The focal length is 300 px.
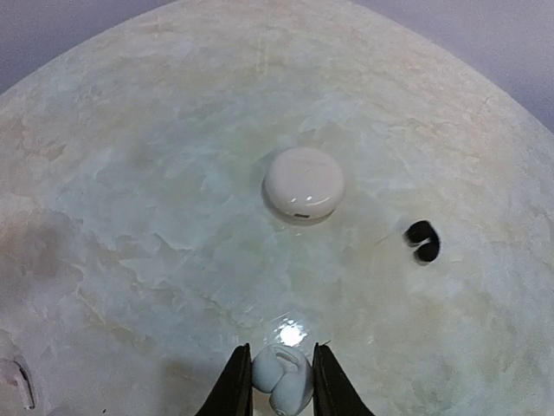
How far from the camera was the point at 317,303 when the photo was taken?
0.155 m

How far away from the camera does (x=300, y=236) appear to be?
0.575 ft

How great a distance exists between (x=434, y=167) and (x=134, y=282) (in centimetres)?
23.2

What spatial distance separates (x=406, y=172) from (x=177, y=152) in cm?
16.9

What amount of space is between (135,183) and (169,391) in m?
0.131

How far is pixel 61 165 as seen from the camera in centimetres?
18.4

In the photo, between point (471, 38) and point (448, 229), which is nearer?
point (448, 229)

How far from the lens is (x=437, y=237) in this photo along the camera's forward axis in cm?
17.7

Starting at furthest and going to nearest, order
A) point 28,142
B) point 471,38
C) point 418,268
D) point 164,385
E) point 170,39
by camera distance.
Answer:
point 471,38 > point 170,39 > point 28,142 > point 418,268 > point 164,385

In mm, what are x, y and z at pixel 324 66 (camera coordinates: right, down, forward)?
(46, -140, 272)

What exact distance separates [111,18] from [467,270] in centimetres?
51.7

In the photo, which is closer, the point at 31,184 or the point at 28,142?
the point at 31,184

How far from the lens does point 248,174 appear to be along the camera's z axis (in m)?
0.195

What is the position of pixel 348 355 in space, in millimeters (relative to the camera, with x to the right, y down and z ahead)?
(37, 80, 141)

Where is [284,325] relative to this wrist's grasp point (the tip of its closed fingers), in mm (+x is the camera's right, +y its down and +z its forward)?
(2, 10, 55)

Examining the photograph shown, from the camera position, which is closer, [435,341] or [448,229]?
[435,341]

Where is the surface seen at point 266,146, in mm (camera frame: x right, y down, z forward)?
(-9, -43, 209)

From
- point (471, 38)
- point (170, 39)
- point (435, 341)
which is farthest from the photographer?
point (471, 38)

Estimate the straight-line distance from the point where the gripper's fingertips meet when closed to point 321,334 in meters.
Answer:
0.060

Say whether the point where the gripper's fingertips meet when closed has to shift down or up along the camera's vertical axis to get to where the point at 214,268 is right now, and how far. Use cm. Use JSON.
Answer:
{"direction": "up", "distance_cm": 1.8}

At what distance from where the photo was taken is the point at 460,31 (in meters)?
0.327

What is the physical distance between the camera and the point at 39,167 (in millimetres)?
182

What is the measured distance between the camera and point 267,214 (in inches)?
7.11

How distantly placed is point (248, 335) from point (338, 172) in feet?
0.356

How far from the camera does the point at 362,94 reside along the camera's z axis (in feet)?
0.834

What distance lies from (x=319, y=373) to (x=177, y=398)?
93 millimetres

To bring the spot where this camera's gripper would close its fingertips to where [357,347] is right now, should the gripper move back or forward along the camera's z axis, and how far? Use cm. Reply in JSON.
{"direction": "forward", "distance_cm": 5.1}
